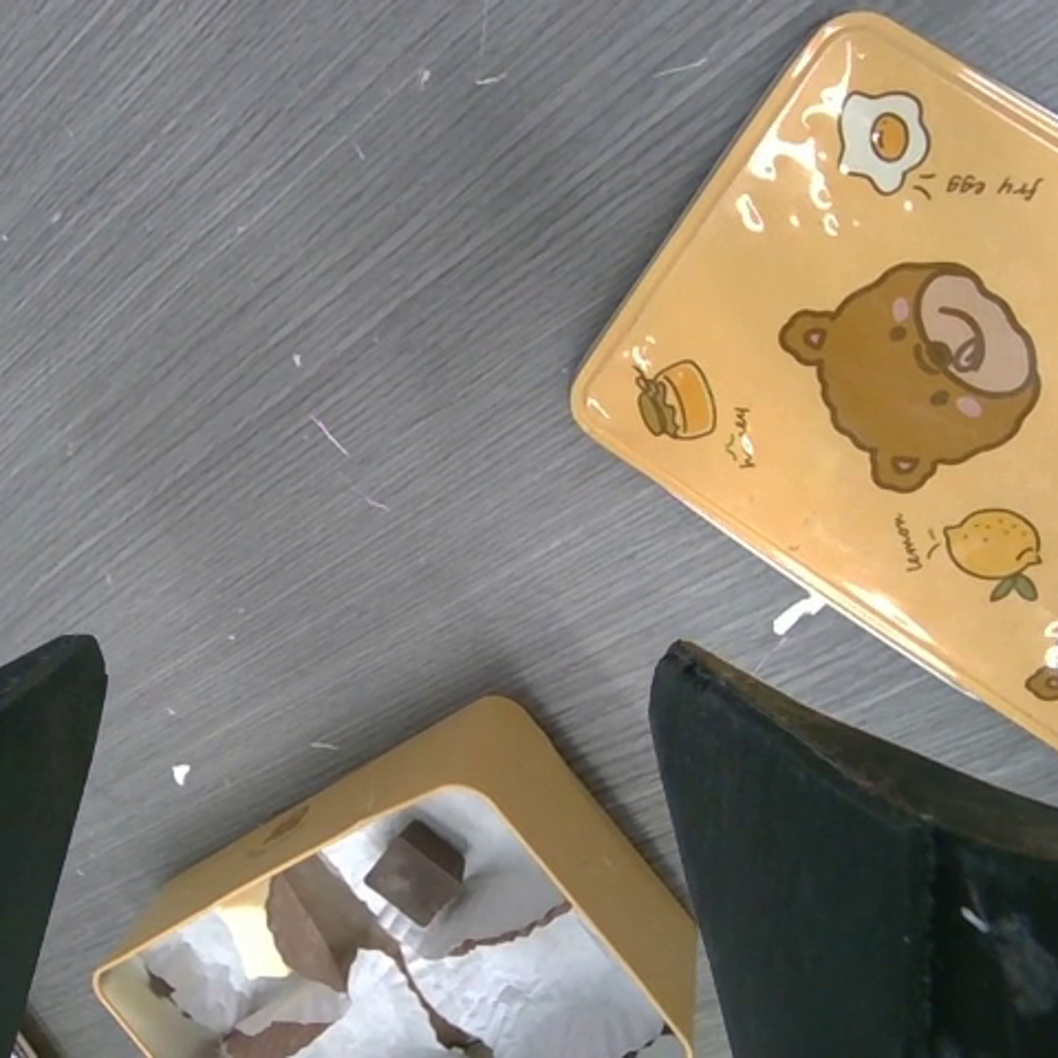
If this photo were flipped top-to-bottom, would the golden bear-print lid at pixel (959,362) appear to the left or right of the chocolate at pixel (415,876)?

right

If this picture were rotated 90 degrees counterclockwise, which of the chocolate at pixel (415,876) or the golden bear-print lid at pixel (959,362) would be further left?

the golden bear-print lid

